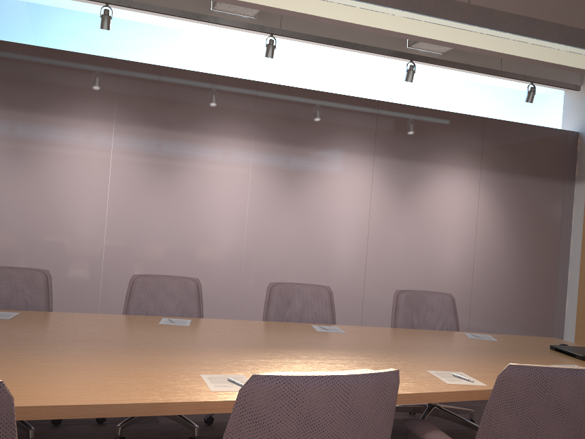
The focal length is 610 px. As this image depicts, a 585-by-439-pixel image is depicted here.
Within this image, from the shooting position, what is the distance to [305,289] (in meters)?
4.35

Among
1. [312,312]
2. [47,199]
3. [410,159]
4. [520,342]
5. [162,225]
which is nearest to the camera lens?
[520,342]

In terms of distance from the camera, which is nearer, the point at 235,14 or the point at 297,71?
the point at 235,14

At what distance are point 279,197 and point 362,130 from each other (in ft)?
4.46

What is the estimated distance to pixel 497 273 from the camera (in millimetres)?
8155

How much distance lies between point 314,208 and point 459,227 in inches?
79.9

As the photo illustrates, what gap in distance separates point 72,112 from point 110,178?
31.2 inches

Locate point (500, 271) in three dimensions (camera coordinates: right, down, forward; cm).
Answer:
(277, 69, 817)

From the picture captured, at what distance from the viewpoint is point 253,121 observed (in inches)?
276

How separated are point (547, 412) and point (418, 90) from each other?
6705 millimetres

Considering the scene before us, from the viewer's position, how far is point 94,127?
253 inches

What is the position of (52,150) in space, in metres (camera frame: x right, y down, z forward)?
(-2.50, -0.72, 6.29)

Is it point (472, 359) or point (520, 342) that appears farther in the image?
point (520, 342)

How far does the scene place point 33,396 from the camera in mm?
1791

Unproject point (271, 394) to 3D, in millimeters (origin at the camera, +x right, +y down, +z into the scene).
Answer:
(-51, 424, 1468)

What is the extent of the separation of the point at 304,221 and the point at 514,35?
4240 mm

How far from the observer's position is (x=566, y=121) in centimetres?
884

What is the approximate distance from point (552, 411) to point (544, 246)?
7.04m

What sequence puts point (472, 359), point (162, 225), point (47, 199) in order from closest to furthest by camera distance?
point (472, 359)
point (47, 199)
point (162, 225)

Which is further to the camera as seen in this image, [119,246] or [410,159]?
[410,159]

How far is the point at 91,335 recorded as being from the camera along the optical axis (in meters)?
2.82

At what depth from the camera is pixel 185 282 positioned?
409 cm

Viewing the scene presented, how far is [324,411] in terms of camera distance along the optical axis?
151 cm
